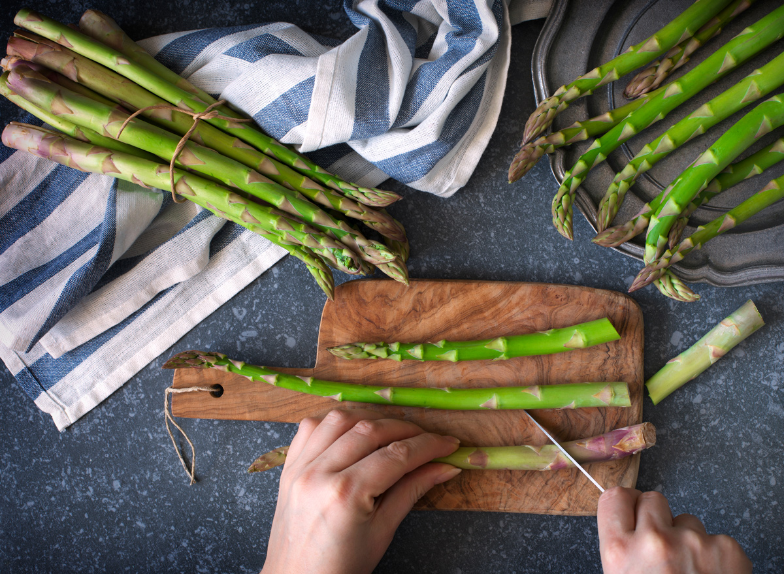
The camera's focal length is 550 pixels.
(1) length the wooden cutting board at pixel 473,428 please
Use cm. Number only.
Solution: 24.7
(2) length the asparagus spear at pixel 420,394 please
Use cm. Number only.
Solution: 24.7
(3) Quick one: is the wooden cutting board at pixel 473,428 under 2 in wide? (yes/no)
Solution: No
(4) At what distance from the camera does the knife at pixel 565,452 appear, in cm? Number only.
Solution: 28.3
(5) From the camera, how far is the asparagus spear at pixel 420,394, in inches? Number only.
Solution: 11.4
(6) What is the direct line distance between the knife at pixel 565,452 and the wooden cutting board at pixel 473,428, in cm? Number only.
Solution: 4.8
